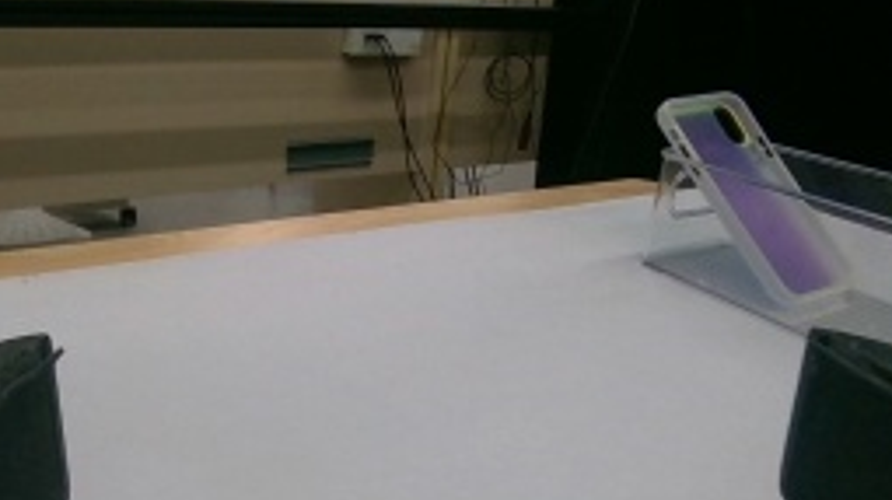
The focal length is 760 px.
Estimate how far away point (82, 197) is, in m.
1.45
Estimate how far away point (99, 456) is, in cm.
27.3
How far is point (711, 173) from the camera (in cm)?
44.0
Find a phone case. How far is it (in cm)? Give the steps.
Position in the image: (711, 131)
Endpoints: (691, 98), (825, 307)
Size in pixels = √((825 - 691)² + (307 - 98)²) = 248 px
True size ≈ 15.1 cm
Depth = focal length · true size / size in pixels = 760 · 15.1 / 248 = 46.3 cm
